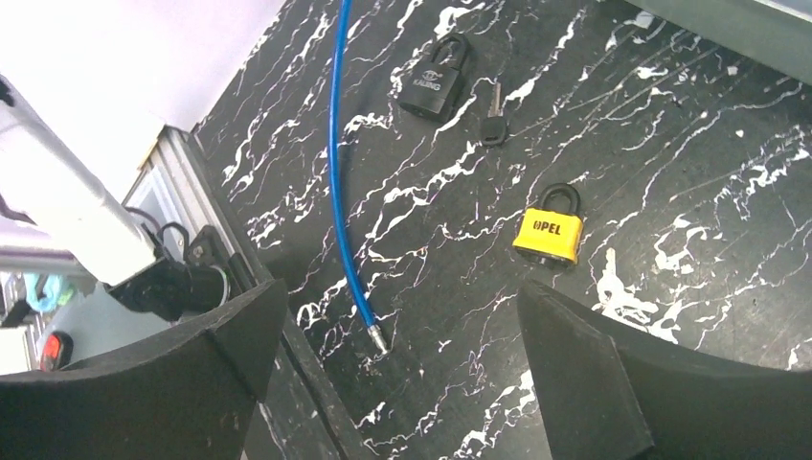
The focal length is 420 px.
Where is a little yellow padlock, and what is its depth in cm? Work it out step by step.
Pixel: (548, 239)
Opposite edges: (523, 218), (582, 228)
Apparent size = √((582 - 523)² + (228 - 218)²) = 60 px
True size ≈ 4.5 cm
Distance from the camera = focal length · true size / apparent size = 420 · 4.5 / 60 = 31.5 cm
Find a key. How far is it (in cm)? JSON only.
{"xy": [494, 124], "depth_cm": 38.6}
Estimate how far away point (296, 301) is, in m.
0.484
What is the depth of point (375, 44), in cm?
48.3
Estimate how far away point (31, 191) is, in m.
0.320
